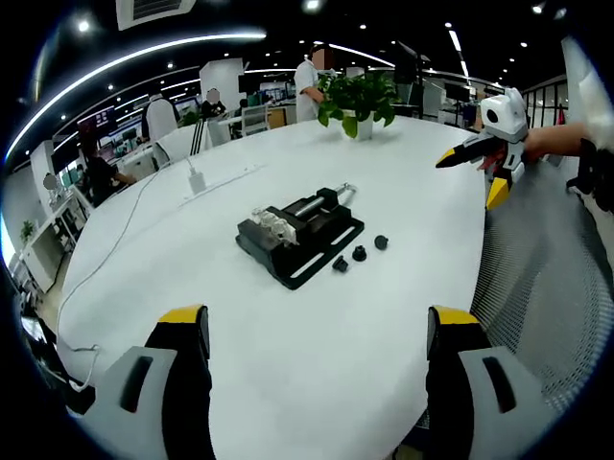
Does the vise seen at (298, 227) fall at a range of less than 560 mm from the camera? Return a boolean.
true
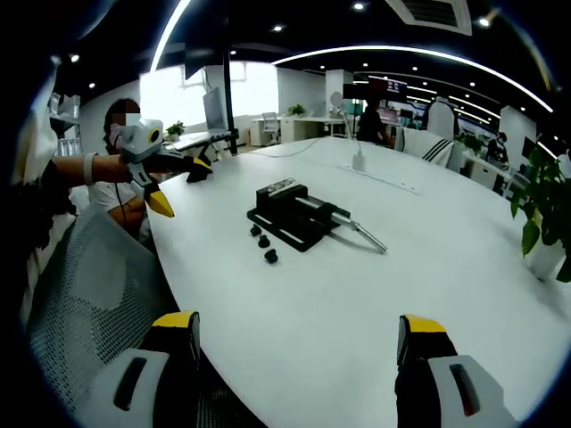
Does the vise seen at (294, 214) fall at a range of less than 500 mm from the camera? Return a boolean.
true
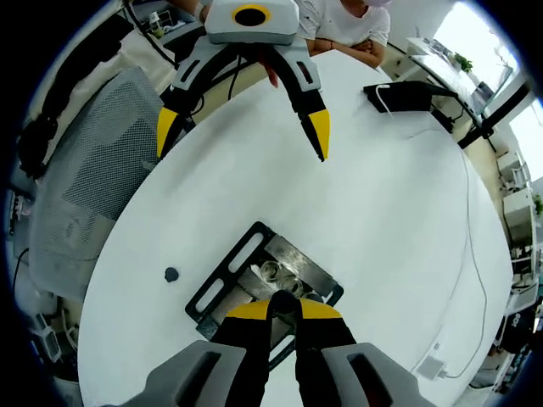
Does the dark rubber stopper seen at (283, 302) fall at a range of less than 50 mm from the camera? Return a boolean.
false
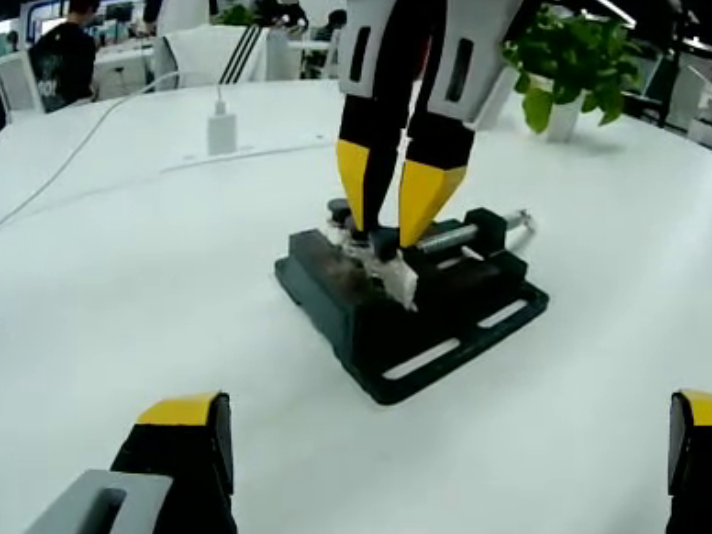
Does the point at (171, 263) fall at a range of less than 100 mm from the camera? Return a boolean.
false
